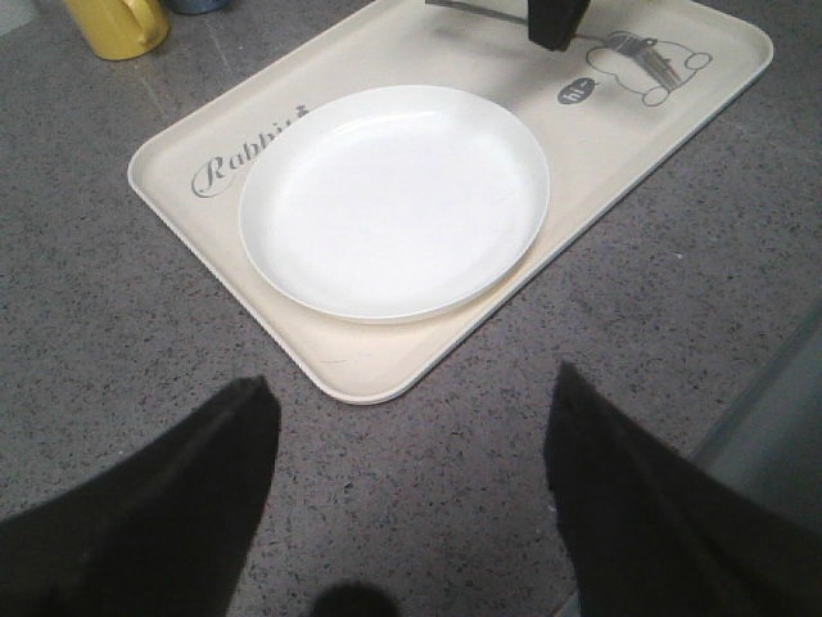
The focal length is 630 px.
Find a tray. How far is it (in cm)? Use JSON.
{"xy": [604, 122], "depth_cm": 40.8}
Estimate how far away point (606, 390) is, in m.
0.303
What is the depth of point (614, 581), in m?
0.090
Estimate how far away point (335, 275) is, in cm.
35.8
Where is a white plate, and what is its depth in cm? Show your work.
Position in the image: (394, 202)
Edge pixels: (242, 204), (546, 204)
Apparent span = 546 − 242 = 304 px
Actual span ≈ 18.0 cm
Depth = focal length × actual span ÷ apparent span = 630 × 18.0 ÷ 304 = 37.3 cm
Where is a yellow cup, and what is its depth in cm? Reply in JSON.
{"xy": [121, 28], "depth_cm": 50.0}
